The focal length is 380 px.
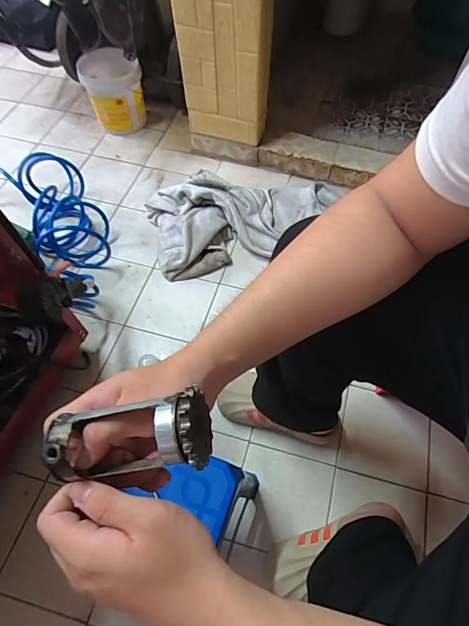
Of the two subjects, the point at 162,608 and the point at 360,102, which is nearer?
the point at 162,608

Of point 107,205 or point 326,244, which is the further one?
point 107,205

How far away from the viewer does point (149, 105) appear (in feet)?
5.04

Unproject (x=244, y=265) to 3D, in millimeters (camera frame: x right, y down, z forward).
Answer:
(31, -140, 1130)

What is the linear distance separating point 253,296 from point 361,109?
1462 mm

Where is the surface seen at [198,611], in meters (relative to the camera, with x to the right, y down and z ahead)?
(-0.022, 0.188, 0.234)

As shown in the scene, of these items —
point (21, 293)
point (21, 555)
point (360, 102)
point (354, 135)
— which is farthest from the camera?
point (360, 102)

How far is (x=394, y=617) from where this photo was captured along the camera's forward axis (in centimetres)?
31.1

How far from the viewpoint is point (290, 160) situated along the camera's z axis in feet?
4.27

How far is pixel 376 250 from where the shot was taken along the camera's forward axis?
1.107ft

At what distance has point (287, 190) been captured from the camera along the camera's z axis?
1.23 metres

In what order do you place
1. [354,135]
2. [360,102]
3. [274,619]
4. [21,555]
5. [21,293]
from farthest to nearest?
[360,102], [354,135], [21,555], [21,293], [274,619]

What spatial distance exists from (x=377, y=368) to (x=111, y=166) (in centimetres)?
122.9

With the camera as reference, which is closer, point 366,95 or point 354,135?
point 354,135

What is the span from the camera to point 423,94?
5.078 feet

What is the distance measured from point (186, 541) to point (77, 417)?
0.12m

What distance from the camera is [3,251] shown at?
66.4cm

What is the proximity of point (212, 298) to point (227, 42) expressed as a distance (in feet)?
2.31

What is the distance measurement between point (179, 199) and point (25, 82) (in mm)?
1118

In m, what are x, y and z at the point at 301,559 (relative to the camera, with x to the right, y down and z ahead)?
(0.123, 0.451, 0.672)

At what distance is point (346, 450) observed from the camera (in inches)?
32.92

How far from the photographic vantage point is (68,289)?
75.8 cm

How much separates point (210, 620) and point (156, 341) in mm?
808
